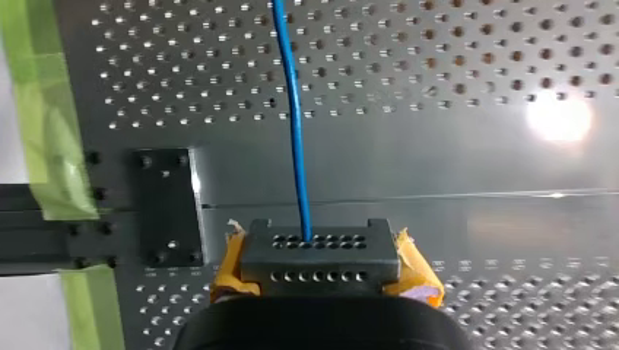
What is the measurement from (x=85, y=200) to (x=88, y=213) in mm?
12

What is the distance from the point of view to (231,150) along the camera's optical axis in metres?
0.349

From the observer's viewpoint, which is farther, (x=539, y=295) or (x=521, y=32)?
(x=539, y=295)

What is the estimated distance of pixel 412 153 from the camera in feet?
1.093

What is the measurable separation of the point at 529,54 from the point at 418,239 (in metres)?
0.156

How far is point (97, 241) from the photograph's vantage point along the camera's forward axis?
1.235ft

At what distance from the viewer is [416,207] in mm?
340

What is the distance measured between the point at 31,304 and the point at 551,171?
0.449 meters

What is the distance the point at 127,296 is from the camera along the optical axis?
383 millimetres

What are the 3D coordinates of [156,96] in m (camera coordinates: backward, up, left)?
(-0.349, 0.072, 0.122)

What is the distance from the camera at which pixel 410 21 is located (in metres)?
0.316

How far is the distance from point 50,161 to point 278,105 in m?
0.194

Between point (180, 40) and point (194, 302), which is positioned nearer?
point (180, 40)

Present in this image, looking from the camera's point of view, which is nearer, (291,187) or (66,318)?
(291,187)

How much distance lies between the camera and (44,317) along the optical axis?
15.63 inches

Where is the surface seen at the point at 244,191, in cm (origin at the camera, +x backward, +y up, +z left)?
(-35.3, -0.4, 5.4)

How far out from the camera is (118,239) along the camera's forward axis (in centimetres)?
37.4
